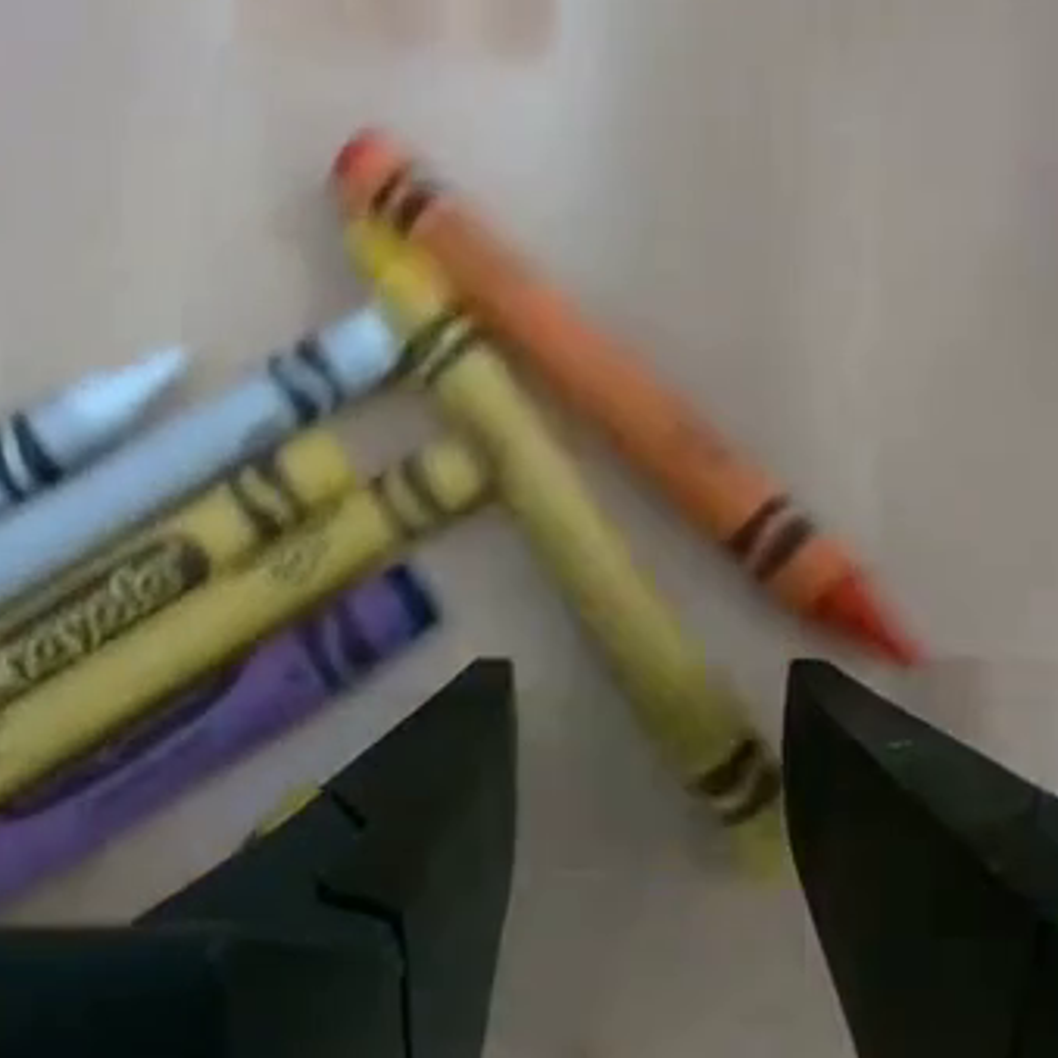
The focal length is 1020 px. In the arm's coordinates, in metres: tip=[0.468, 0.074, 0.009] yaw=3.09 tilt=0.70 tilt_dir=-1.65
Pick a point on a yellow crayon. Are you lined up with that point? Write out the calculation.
Yellow crayon: at (582, 569)
Where the gripper would land if it went straight down: (672, 722)
Offset right in the picture: about -0.010 m
Offset up in the picture: about 0.017 m
Picture right, in the arm's axes = (cos(yaw), sin(yaw)) = (cos(3.09), sin(3.09)) = (-0.999, 0.052)
Picture up, in the arm's axes = (-sin(yaw), cos(yaw)) = (-0.052, -0.999)
Move = offset right * picture right + offset up * picture up = -0.010 * (-0.999, 0.052) + 0.017 * (-0.052, -0.999) = (0.009, -0.018) m
Target = tip + move = (0.468, 0.074) + (0.009, -0.018) = (0.477, 0.056) m
Length of the move = sqrt(0.009^2 + (-0.018)^2) = 0.02012 m
Lined up (within 0.02 m)? 0.02012 >= 0.02, so no
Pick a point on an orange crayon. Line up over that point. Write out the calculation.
Orange crayon: at (628, 397)
Where the gripper would land if it went straight down: (672, 722)
Offset right in the picture: about -0.005 m
Offset up in the picture: about 0.037 m
Picture right, in the arm's axes = (cos(yaw), sin(yaw)) = (cos(3.09), sin(3.09)) = (-0.999, 0.052)
Picture up, in the arm's axes = (-sin(yaw), cos(yaw)) = (-0.052, -0.999)
Move = offset right * picture right + offset up * picture up = -0.005 * (-0.999, 0.052) + 0.037 * (-0.052, -0.999) = (0.003, -0.037) m
Target = tip + move = (0.468, 0.074) + (0.003, -0.037) = (0.471, 0.037) m
Length of the move = sqrt(0.003^2 + (-0.037)^2) = 0.037 m
Lined up before moving (within 0.02 m)? 0.037 >= 0.02, so no
